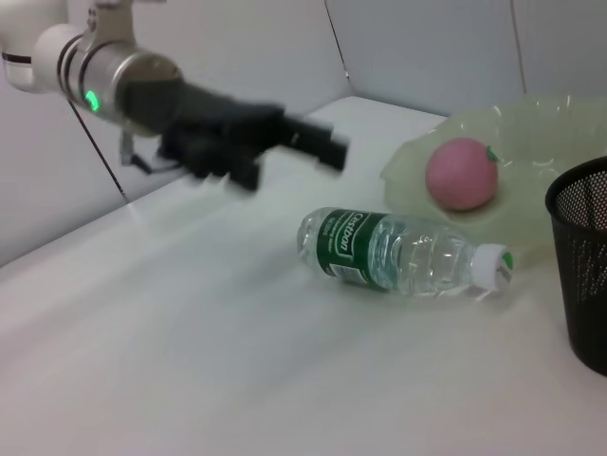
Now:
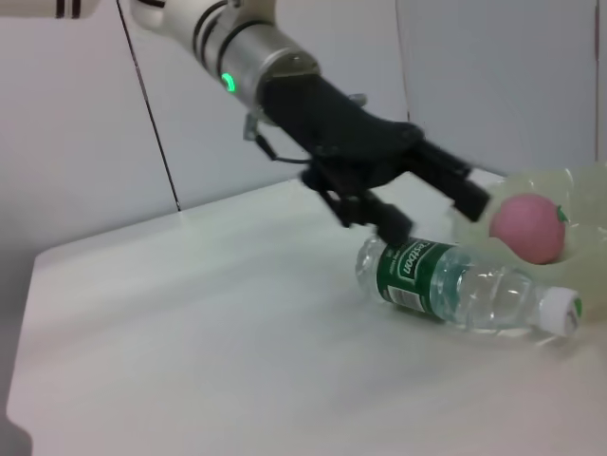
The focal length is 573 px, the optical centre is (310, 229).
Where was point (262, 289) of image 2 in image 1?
[214, 279]
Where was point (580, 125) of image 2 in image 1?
[503, 58]
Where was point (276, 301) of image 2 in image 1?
[228, 291]
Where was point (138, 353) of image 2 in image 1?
[99, 370]
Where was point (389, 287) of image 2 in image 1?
[330, 265]
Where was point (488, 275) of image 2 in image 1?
[421, 241]
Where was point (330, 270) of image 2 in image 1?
[279, 248]
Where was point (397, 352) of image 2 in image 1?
[347, 329]
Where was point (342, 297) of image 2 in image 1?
[292, 277]
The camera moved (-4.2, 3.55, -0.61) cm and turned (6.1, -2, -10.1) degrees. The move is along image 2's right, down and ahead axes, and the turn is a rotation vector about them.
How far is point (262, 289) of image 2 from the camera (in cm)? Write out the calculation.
Match in image 1: (214, 279)
Lens distortion: small
With the camera's turn undone = (214, 279) rotated by (-6.1, 2, 10.1) degrees = (220, 324)
Shift in x = 220 - 262 = -42 px
Pixels from centre = 220 - 310 = -90 px
Depth = (focal length · move right - pixels from centre · move ahead) / shift = (573 · (-4.2) - (-90) · (-0.61)) / (-42) = (-2406.6 - 54.9) / (-42) = -2461.5 / (-42) = 58.6 cm
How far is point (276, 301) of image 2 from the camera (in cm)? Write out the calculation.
Match in image 1: (228, 291)
Lens distortion: small
With the camera's turn undone = (228, 291) rotated by (-6.1, 2, 10.1) degrees = (232, 339)
Shift in x = 232 - 276 = -44 px
Pixels from centre = 232 - 310 = -78 px
Depth = (focal length · move right - pixels from centre · move ahead) / shift = (573 · (-4.2) - (-78) · (-0.61)) / (-44) = (-2406.6 - 47.58) / (-44) = -2454.18 / (-44) = 55.8 cm
